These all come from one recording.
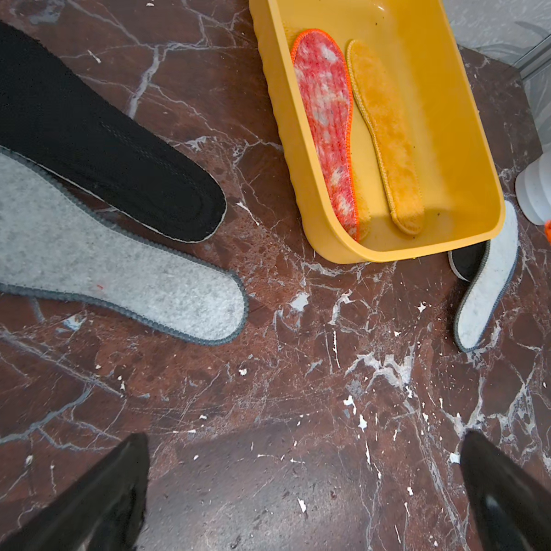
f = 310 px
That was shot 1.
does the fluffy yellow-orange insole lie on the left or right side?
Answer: Right
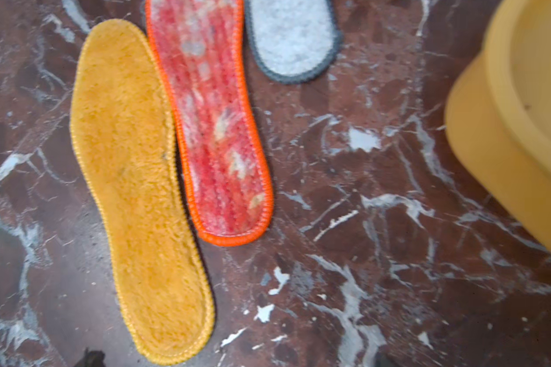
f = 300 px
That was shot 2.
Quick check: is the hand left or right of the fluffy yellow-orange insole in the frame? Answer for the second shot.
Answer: Right
